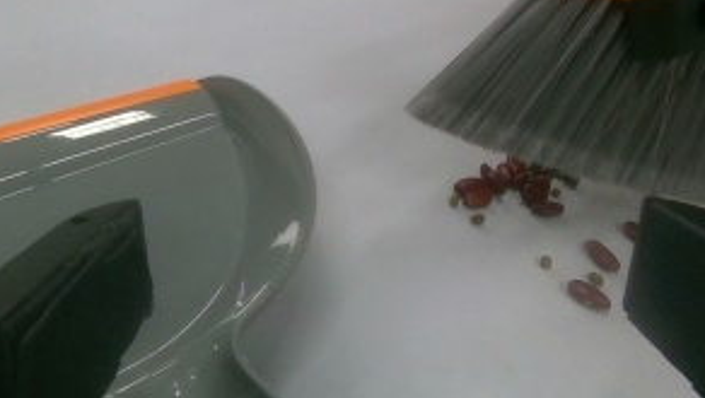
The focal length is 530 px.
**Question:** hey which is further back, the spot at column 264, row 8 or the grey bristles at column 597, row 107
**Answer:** The spot at column 264, row 8, by depth.

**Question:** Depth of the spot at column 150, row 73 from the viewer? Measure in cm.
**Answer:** It's 25.9 centimetres away.

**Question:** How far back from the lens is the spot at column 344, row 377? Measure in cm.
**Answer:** Around 16.4 centimetres.

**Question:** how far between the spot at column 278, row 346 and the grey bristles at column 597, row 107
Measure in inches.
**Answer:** I get 5.3 inches.

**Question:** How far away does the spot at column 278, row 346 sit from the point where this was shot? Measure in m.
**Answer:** Estimated at 0.167 metres.

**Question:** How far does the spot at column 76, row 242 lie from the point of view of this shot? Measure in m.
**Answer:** Close to 0.068 metres.

